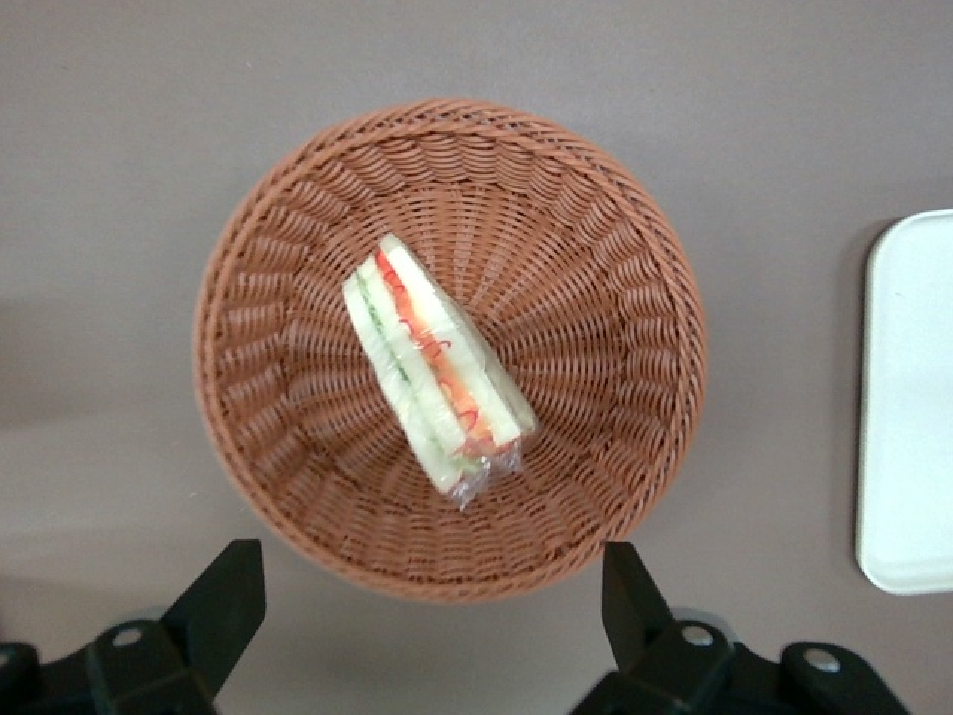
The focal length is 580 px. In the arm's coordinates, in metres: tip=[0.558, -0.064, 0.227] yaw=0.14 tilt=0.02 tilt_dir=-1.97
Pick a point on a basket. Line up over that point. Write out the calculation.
Basket: pixel (626, 447)
Going straight down, the gripper lands at: (455, 439)
Offset right in the picture ≈ 0.103 m
Offset up in the picture ≈ -0.038 m
Picture right, in the arm's axes = (cos(yaw), sin(yaw)) = (cos(0.14), sin(0.14)) = (0.990, 0.140)
Picture up, in the arm's axes = (-sin(yaw), cos(yaw)) = (-0.140, 0.990)
Move = offset right × picture right + offset up × picture up = 0.103 × (0.990, 0.140) + (-0.038) × (-0.140, 0.990) = (0.107, -0.023) m
Goal = tip + move = (0.558, -0.064) + (0.107, -0.023) = (0.665, -0.087) m
Distance to move = √(0.107² + (-0.023)²) = 0.109 m
Lined up already (within 0.02 m)? 0.109 ≥ 0.02, so no
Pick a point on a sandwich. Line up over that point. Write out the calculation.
Sandwich: pixel (432, 367)
Going straight down, the gripper lands at: (455, 439)
Offset right in the picture ≈ -0.011 m
Offset up in the picture ≈ 0.029 m
Picture right, in the arm's axes = (cos(yaw), sin(yaw)) = (cos(0.14), sin(0.14)) = (0.990, 0.140)
Picture up, in the arm's axes = (-sin(yaw), cos(yaw)) = (-0.140, 0.990)
Move = offset right × picture right + offset up × picture up = -0.011 × (0.990, 0.140) + 0.029 × (-0.140, 0.990) = (-0.015, 0.027) m
Goal = tip + move = (0.558, -0.064) + (-0.015, 0.027) = (0.543, -0.037) m
Distance to move = √((-0.015)² + 0.027²) = 0.031 m
Lined up already (within 0.02 m)? 0.031 ≥ 0.02, so no
